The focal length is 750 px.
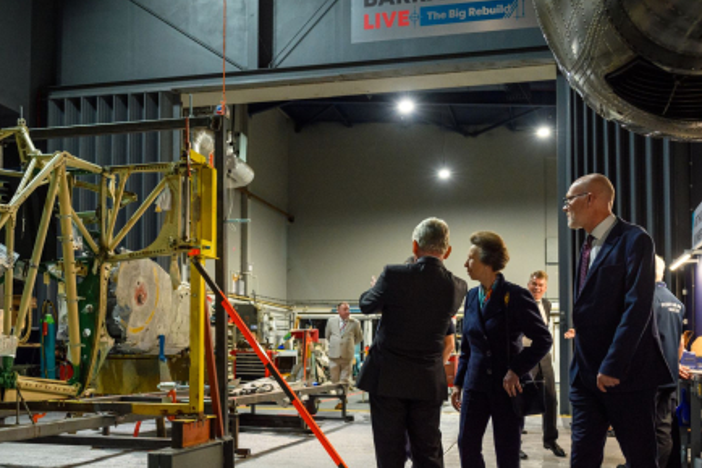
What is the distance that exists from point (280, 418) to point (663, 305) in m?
5.22

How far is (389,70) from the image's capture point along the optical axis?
432 inches

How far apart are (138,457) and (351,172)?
17.5 meters

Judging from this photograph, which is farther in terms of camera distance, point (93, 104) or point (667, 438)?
point (93, 104)

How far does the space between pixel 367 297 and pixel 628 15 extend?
5.53ft

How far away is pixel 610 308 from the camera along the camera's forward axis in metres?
3.49

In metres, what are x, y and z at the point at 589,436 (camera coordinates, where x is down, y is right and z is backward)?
(0.92, 1.08, -3.42)

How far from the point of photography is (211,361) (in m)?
5.47

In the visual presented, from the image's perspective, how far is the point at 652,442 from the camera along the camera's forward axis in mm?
3358

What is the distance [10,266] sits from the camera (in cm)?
522

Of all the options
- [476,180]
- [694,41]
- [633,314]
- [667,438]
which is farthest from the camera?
[476,180]

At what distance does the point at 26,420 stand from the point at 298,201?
17774 mm

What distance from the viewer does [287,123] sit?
23849 mm

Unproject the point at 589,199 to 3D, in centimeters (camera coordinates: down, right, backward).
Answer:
(-16, 114, -368)

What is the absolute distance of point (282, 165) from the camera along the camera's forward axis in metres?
23.4

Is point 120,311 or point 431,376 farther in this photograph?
point 120,311

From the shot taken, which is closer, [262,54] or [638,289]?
[638,289]

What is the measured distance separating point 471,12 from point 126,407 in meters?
7.74

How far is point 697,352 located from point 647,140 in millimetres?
2864

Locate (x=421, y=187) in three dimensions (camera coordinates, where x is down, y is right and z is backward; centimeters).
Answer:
(-144, 216, -2343)

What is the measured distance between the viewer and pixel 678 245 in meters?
9.22

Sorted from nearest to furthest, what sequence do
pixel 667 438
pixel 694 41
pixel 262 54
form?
pixel 694 41 → pixel 667 438 → pixel 262 54

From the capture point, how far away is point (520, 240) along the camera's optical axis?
22.5 metres
